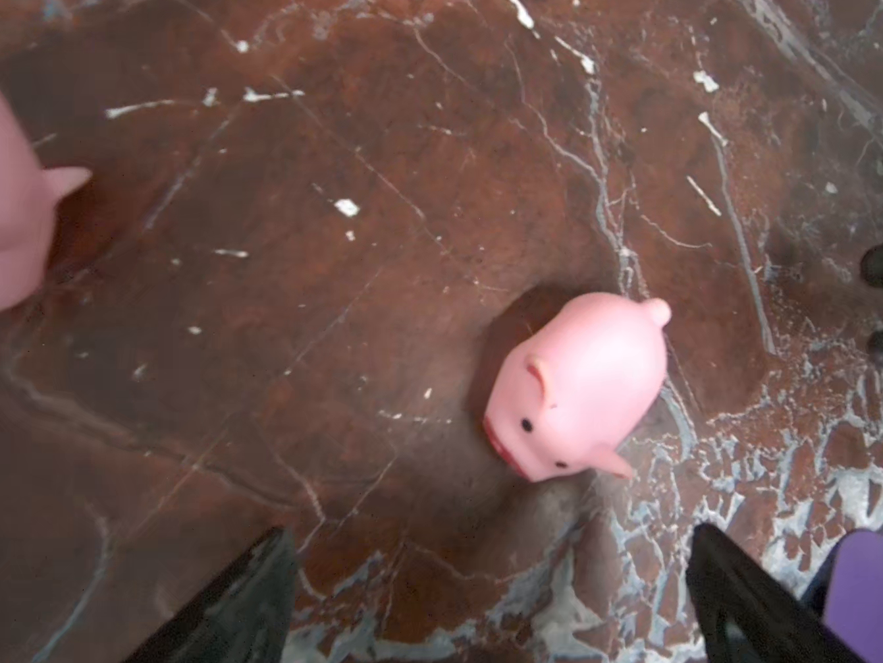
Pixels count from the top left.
With respect to the fingers, the pink toy @ (581,378) is located on the right.
The along-axis distance from the fingertips to the pink toy @ (581,378) works out to 18 millimetres.
To line the gripper up with the pink toy @ (581,378) in its own frame, it must move 30 millimetres up.
